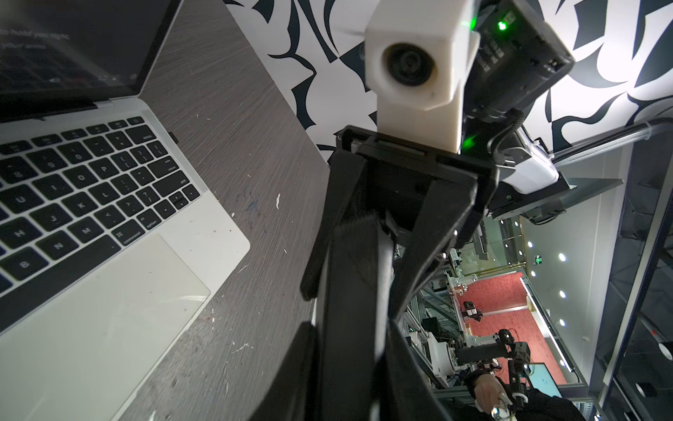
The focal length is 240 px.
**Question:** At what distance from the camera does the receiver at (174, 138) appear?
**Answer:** 29.4 centimeters.

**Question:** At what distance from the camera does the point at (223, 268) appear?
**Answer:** 29.5 centimeters.

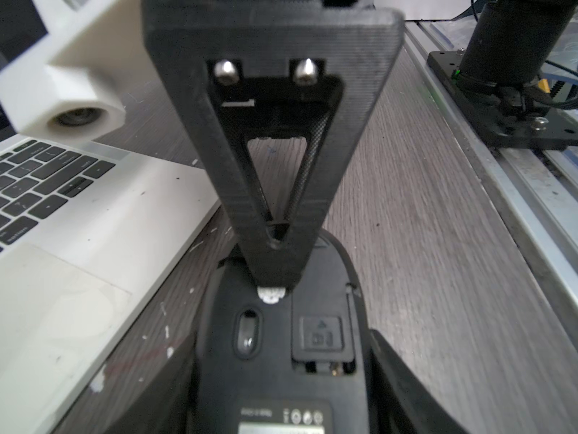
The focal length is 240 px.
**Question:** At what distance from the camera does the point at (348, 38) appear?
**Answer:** 5.6 centimeters.

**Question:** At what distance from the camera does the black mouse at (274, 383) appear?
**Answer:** 7.3 centimeters.

